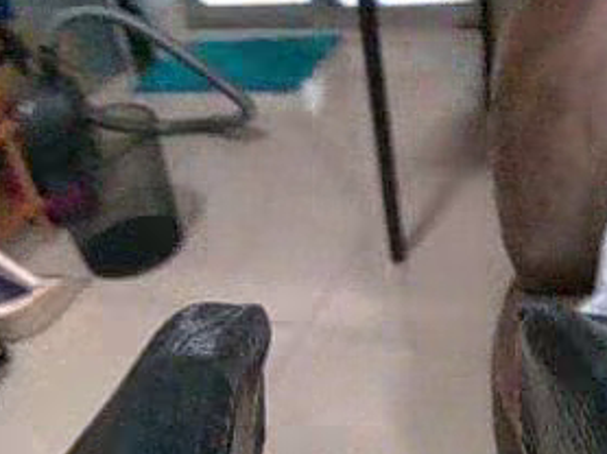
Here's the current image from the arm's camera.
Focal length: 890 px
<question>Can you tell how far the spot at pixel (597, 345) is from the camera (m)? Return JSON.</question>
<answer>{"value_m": 0.08}</answer>
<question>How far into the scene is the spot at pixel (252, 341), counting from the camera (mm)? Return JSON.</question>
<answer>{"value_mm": 87}</answer>
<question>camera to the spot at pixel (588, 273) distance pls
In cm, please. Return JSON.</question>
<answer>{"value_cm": 78}</answer>
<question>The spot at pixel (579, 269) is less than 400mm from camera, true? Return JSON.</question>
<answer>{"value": false}</answer>
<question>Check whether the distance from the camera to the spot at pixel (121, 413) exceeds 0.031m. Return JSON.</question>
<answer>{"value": true}</answer>
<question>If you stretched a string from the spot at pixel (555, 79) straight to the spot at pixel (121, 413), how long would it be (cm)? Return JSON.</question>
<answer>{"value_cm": 74}</answer>
